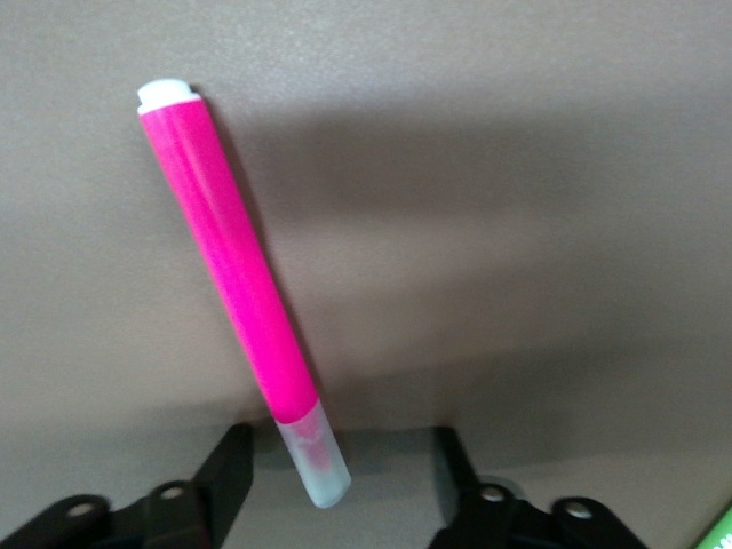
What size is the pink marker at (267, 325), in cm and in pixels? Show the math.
True size ~ 14.1 cm
Opposite edges: (158, 80), (343, 493)
Size in pixels = sqrt((343 - 158)**2 + (493 - 80)**2) = 453 px
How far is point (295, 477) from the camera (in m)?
0.16
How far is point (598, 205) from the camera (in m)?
0.12
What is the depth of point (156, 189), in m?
0.12
